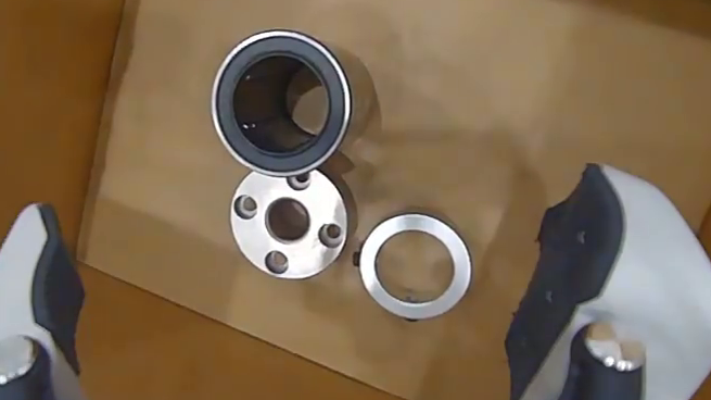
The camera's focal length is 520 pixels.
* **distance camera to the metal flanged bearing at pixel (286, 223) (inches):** 9.7
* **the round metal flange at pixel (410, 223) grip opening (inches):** 2.0
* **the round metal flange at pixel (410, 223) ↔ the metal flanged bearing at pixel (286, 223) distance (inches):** 2.3
